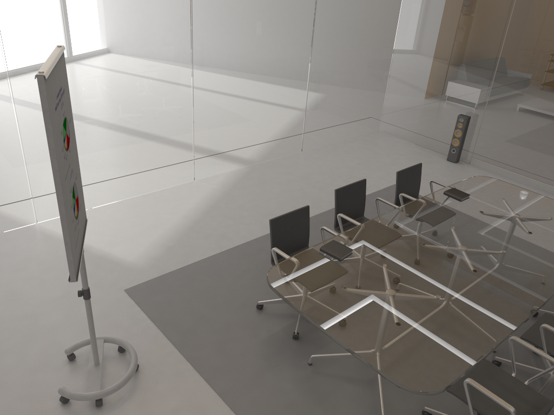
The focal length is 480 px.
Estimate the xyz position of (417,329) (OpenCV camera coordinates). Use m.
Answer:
(0.82, 0.71, 2.79)

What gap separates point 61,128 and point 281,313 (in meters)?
2.29

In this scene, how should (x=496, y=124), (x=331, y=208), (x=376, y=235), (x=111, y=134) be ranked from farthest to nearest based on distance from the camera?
(x=496, y=124) > (x=331, y=208) > (x=111, y=134) > (x=376, y=235)

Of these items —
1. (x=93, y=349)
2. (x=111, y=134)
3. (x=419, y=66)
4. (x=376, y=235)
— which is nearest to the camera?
(x=93, y=349)

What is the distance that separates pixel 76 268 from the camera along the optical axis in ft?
8.20

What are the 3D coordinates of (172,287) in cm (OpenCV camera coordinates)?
(-89, 69, 412)

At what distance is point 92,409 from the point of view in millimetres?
3006

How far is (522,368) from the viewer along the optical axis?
3.45 meters

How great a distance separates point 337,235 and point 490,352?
136 cm

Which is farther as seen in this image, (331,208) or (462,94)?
(462,94)

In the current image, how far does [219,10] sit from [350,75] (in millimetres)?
2592

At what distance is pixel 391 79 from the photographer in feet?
25.6

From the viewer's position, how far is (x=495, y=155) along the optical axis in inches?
269

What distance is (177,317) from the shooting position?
12.4 ft

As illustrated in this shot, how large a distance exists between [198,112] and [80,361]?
3221 millimetres

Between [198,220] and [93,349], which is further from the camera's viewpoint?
[198,220]

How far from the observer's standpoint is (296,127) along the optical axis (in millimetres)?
6872

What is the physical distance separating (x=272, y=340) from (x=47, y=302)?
6.04 feet

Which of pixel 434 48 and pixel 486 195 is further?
pixel 434 48

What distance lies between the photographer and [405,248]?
3.57m

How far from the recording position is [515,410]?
243 cm

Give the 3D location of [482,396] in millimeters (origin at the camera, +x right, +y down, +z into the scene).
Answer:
(1183, 1090, 2758)

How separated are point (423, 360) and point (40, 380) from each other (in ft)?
8.03
